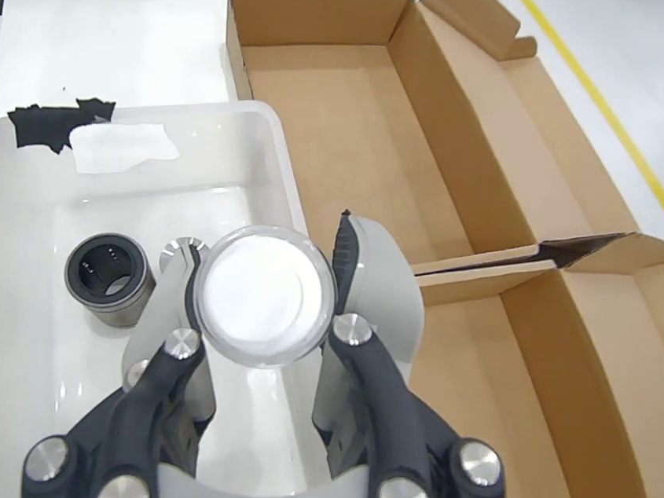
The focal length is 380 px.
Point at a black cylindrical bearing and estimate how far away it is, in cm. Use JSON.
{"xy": [108, 280], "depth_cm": 28.8}
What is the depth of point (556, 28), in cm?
172.5
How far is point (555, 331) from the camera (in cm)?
30.5
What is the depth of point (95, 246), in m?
0.249
